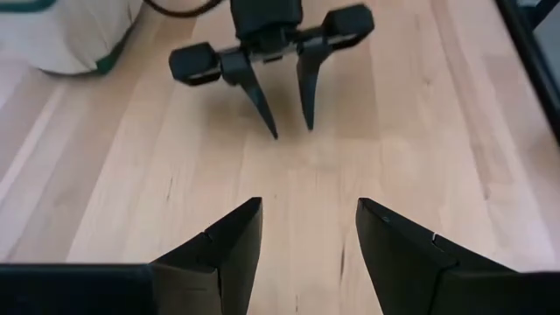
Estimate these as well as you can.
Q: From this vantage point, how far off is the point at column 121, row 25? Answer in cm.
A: approximately 34.4 cm
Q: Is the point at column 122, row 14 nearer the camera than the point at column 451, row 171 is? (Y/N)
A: N
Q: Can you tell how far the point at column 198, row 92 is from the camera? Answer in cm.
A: approximately 32.9 cm
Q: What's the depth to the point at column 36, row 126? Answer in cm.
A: approximately 30.7 cm
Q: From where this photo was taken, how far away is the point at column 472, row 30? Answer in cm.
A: approximately 37.8 cm
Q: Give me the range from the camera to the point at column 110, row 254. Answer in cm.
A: approximately 24.5 cm
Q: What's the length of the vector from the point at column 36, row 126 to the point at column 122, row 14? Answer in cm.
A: approximately 16.2 cm
